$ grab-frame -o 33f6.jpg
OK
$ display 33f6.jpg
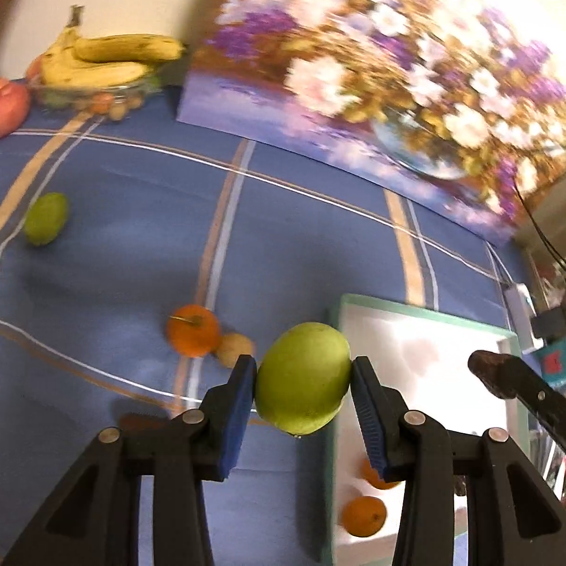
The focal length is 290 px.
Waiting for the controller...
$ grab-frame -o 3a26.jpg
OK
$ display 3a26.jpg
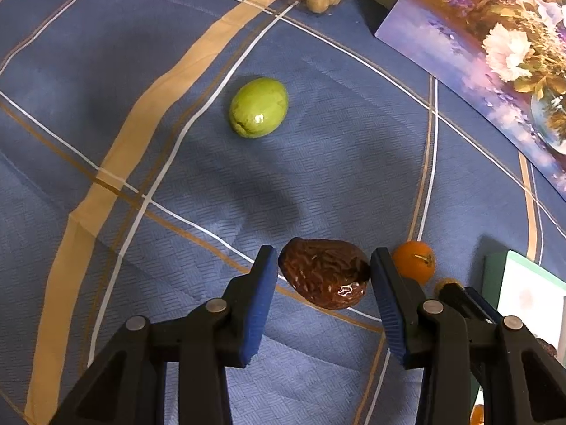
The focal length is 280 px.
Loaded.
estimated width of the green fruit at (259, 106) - 1.6 in
